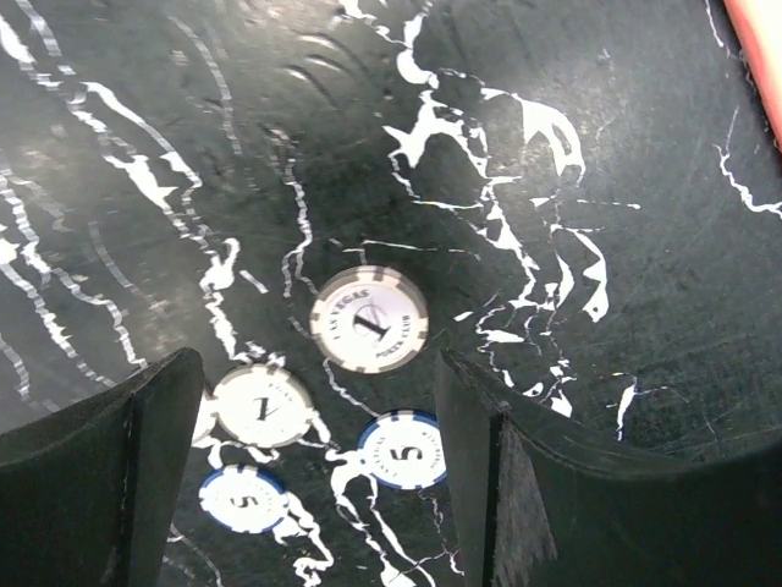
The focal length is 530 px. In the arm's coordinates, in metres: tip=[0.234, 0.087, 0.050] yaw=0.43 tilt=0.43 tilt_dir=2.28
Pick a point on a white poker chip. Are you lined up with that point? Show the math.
White poker chip: pixel (369, 317)
Where the gripper would land: (331, 303)
Gap right in the picture ≈ 0.012 m
Gap up in the picture ≈ -0.005 m
Picture right, in the arm's axes = (cos(yaw), sin(yaw)) = (cos(0.43), sin(0.43)) = (0.909, 0.417)
Picture up, in the arm's axes = (-sin(yaw), cos(yaw)) = (-0.417, 0.909)
Move = gap right · picture right + gap up · picture up = 0.012 · (0.909, 0.417) + (-0.005) · (-0.417, 0.909) = (0.013, 0.000) m
Goal = tip + move = (0.234, 0.087) + (0.013, 0.000) = (0.247, 0.087) m
Distance to move = √(0.013² + 0.000²) = 0.013 m
Lined up (within 0.02 m)? 0.013 < 0.02, so yes
